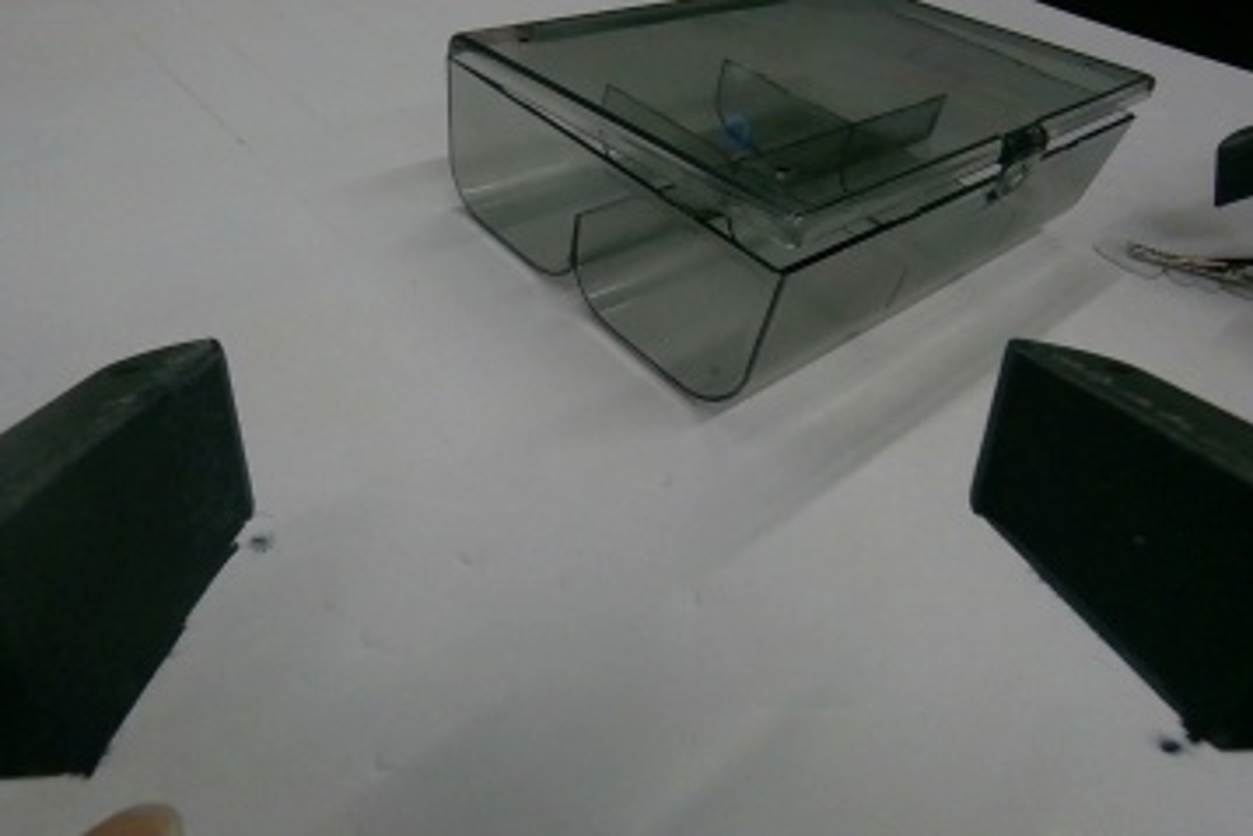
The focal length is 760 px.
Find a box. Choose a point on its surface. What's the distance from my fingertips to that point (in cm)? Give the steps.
Where the fingertips would meet: pixel (608, 383), depth ≈ 10.8 cm
Box: pixel (726, 127), depth ≈ 29.3 cm
Ahead = object depth - fingertip depth = 29.3 - 10.8 = 18.5 cm
Right of the fingertips ≈ 5.4 cm
Down from the fingertips ≈ -10.7 cm
Total distance = √(ahead² + right² + down²) = √(18.5² + 5.4² + (-10.7)²) = 22.0 cm
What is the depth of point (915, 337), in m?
0.221
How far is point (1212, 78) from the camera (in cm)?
44.1
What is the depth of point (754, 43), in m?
0.287
